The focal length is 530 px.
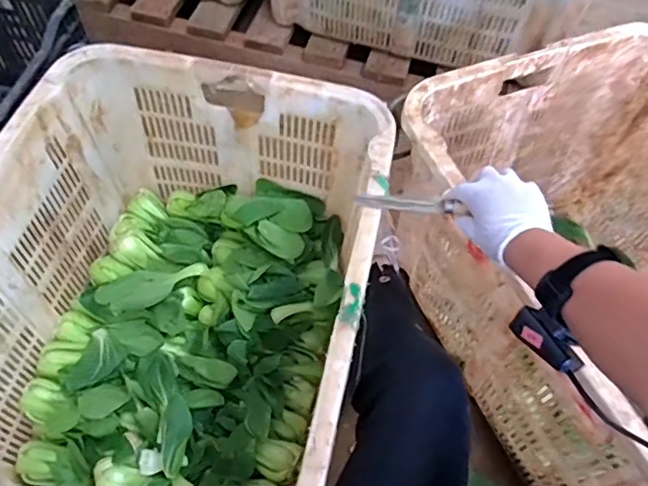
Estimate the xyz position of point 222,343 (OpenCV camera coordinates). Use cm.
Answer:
(-16.1, 16.2, 82.1)

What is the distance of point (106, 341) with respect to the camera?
0.78 metres

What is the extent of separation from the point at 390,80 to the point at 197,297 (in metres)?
0.61

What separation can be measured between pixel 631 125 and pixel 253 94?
2.070 ft

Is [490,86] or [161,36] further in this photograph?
[161,36]

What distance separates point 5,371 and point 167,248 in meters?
0.31

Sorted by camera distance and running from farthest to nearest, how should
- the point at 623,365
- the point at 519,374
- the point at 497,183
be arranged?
the point at 519,374, the point at 497,183, the point at 623,365

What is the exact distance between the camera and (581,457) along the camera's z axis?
0.61 m

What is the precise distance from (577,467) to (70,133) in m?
0.81

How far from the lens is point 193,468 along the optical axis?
726 millimetres

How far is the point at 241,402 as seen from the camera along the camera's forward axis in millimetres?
776

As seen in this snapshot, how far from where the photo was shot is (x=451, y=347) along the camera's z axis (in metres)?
0.86

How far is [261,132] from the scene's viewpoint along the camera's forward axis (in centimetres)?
83.6

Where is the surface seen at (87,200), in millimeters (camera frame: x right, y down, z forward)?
(-375, -63, 845)

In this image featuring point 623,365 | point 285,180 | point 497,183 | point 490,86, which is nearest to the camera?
point 623,365

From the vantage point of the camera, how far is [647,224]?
950 millimetres

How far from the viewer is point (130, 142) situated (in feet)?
2.91

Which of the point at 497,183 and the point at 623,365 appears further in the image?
the point at 497,183

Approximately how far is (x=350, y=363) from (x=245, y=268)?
406 millimetres

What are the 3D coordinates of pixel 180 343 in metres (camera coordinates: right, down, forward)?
(-0.237, 0.168, 0.854)

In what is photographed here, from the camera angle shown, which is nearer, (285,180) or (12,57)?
(285,180)

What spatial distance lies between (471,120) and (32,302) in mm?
703

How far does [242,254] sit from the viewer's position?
90.5 cm
